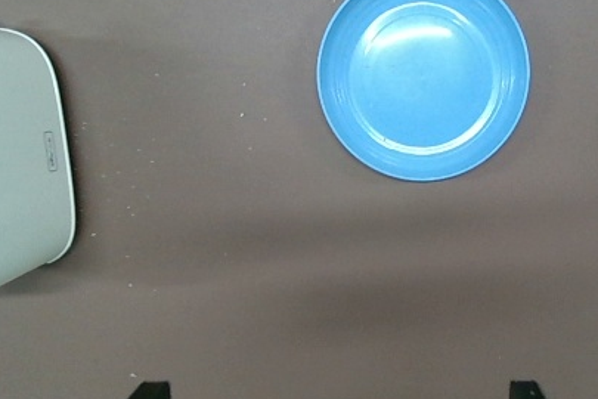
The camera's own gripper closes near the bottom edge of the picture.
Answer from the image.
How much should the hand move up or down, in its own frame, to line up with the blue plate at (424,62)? Up by 0.136 metres
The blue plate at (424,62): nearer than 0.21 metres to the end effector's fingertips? No
